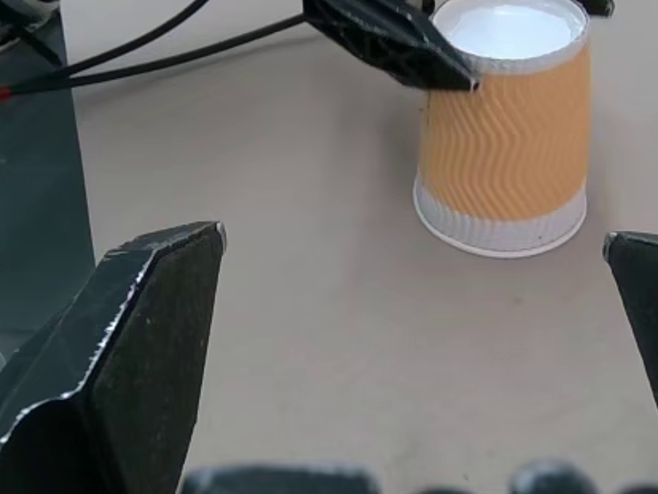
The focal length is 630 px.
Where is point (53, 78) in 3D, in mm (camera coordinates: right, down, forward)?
(-161, -99, 369)

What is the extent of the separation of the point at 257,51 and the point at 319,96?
6.1 centimetres

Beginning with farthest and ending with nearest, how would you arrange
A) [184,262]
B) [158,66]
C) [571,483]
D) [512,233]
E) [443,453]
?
1. [158,66]
2. [512,233]
3. [443,453]
4. [184,262]
5. [571,483]

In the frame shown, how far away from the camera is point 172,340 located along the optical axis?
79 mm

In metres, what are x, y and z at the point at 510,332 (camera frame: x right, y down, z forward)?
(0.067, 0.031, 0.228)

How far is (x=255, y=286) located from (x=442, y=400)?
0.088m

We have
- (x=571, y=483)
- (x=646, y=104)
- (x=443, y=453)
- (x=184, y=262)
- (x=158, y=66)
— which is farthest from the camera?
(x=158, y=66)

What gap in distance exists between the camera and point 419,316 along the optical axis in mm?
238

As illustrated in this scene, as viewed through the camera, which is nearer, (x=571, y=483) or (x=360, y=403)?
(x=571, y=483)

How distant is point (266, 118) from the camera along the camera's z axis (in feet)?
1.068

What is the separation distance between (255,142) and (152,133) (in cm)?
5.7

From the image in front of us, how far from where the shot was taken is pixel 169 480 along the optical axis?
0.258 ft

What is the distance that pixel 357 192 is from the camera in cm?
28.5

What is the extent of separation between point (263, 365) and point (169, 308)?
16.0 cm

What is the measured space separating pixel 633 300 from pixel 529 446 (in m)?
0.122

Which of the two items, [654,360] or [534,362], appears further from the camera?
[534,362]

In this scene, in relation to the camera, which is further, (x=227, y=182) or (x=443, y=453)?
(x=227, y=182)

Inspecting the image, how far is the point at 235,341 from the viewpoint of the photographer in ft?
0.792

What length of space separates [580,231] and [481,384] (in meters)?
0.082

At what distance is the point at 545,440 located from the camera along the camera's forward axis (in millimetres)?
201

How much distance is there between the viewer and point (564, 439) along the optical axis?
0.200 metres

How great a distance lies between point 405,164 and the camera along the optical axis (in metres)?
0.292

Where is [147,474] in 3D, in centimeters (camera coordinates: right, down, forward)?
(-2.0, 2.5, 7.1)
